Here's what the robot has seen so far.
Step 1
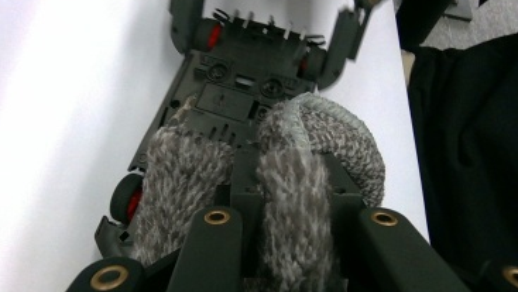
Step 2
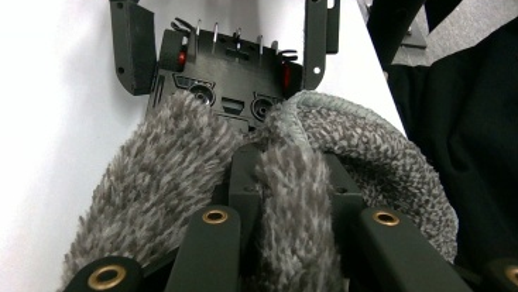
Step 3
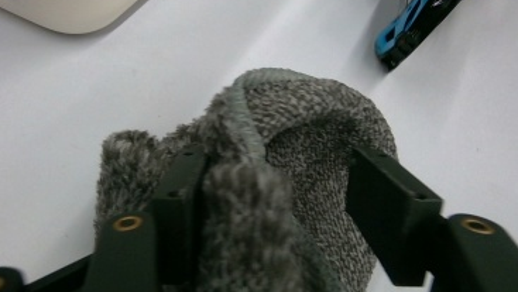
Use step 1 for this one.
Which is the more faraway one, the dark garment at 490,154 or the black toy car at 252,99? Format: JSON {"result": "dark garment"}
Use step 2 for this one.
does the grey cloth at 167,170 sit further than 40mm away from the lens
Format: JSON {"result": true}
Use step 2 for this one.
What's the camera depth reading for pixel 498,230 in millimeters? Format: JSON {"result_mm": 218}
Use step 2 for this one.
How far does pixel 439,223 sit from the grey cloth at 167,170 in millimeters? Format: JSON {"result_mm": 78}
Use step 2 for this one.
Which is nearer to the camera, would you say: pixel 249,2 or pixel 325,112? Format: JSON {"result": "pixel 325,112"}
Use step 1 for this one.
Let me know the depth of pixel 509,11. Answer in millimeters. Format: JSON {"result_mm": 1253}
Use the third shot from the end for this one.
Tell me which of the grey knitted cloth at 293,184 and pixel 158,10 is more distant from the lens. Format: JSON {"result": "pixel 158,10"}
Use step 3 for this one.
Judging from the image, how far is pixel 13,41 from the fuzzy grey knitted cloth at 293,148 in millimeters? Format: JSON {"result_mm": 195}
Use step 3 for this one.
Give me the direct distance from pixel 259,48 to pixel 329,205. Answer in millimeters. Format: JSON {"result_mm": 127}
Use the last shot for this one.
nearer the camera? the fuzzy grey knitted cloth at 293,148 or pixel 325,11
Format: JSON {"result": "fuzzy grey knitted cloth at 293,148"}
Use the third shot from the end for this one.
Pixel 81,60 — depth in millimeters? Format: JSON {"result_mm": 173}
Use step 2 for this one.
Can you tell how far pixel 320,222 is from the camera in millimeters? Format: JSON {"result_mm": 67}
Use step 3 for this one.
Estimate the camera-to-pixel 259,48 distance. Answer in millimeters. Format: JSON {"result_mm": 219}
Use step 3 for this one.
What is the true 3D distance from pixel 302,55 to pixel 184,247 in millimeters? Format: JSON {"result_mm": 183}
